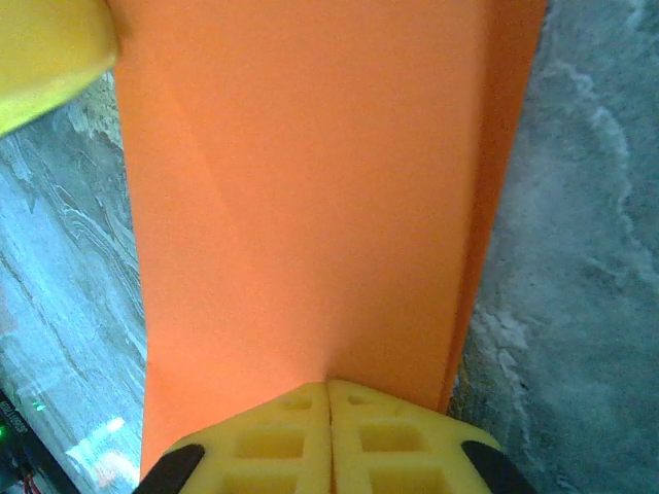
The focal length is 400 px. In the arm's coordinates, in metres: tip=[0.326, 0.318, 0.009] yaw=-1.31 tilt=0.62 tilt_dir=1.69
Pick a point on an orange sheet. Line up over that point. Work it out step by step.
Orange sheet: pixel (303, 136)
Going straight down, the gripper lands at: (335, 399)
Gap right in the image ≈ -0.004 m
Gap up in the image ≈ 0.059 m
Image right, in the arm's axes = (cos(yaw), sin(yaw)) = (cos(-1.31), sin(-1.31)) = (0.258, -0.966)
Image up, in the arm's axes = (-sin(yaw), cos(yaw)) = (0.966, 0.258)
Move = gap right * image right + gap up * image up = -0.004 * (0.258, -0.966) + 0.059 * (0.966, 0.258) = (0.056, 0.019) m
Target = tip + move = (0.326, 0.318) + (0.056, 0.019) = (0.382, 0.337) m
Length of the move = sqrt(0.056^2 + 0.019^2) = 0.059 m
Lined up before moving (within 0.02 m)? 0.059 >= 0.02, so no
